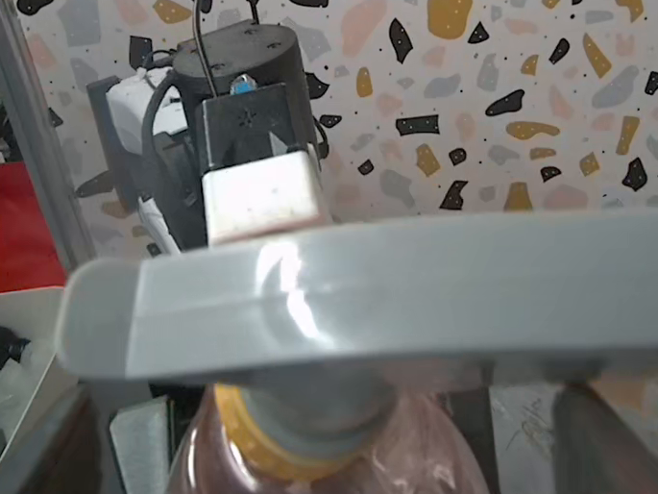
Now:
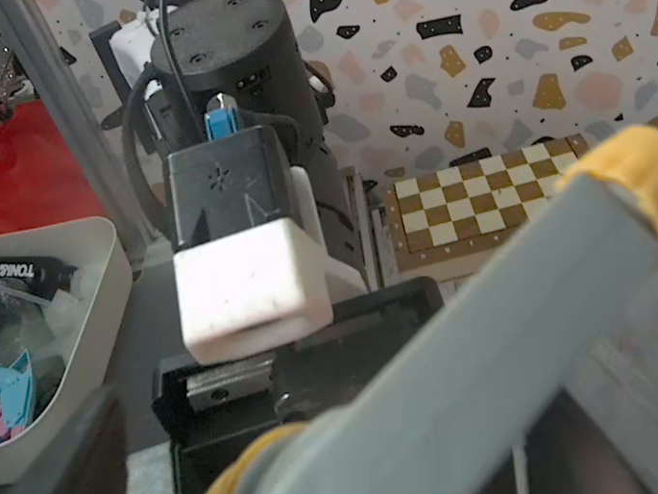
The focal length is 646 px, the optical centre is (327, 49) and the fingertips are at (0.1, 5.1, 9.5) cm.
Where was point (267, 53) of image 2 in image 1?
[280, 66]
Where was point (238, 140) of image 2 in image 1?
[264, 93]
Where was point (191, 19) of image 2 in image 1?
[209, 43]
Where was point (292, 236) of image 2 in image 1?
[309, 167]
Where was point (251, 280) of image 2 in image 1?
[272, 194]
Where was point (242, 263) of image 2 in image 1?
[264, 182]
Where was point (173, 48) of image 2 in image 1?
[195, 65]
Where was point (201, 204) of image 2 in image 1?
[230, 137]
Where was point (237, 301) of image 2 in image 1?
[259, 209]
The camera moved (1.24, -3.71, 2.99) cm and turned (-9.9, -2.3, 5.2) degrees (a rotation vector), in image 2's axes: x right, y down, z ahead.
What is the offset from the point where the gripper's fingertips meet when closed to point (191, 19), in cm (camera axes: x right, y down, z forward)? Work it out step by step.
Match in image 1: (209, 43)
Lens distortion: small
With the camera's turn undone = (209, 43) rotated by (9.9, 2.3, -5.2) degrees = (229, -60)
Parallax in y = -60 - 19 = -79 px
Pixels from centre = -60 - 49 = -109 px
Depth = (focal length · move down - pixels from centre · move ahead) / parallax = (646 · (-3.71) - (-109) · 2.99) / (-79) = (-2396.66 - (-325.91)) / (-79) = -2070.75 / (-79) = 26.2 cm
Right of the camera = (x - centre x) · depth / focal length = (191 - 327) · 26.2 / 646 = -5.5 cm
Down from the camera = (y - centre y) · depth / focal length = (19 - 49) · 26.2 / 646 = -1.2 cm
From the fingertips = (right, down, depth) - fingertips = (-5.5, -1.2, 26.2) - (0.1, 5.1, 9.5) = (-5.6, -6.3, 16.7) cm
Between the fingers? no
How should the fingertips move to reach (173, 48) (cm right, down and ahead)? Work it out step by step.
Match in image 1: (195, 65)
Lens distortion: small
With the camera's turn undone = (195, 65) rotated by (9.9, 2.3, -5.2) degrees = (218, -36)
Parallax in y = -36 - 48 = -84 px
Pixels from centre = -36 - 49 = -85 px
Depth = (focal length · move down - pixels from centre · move ahead) / parallax = (646 · (-3.71) - (-85) · 2.99) / (-84) = (-2396.66 - (-254.15)) / (-84) = -2142.51 / (-84) = 25.5 cm
Right of the camera = (x - centre x) · depth / focal length = (173 - 327) · 25.5 / 646 = -6.1 cm
Down from the camera = (y - centre y) · depth / focal length = (48 - 49) · 25.5 / 646 = 0.0 cm
From the fingertips = (right, down, depth) - fingertips = (-6.1, 0.0, 25.5) - (0.1, 5.1, 9.5) = (-6.2, -5.1, 16.0) cm
Between the fingers? no
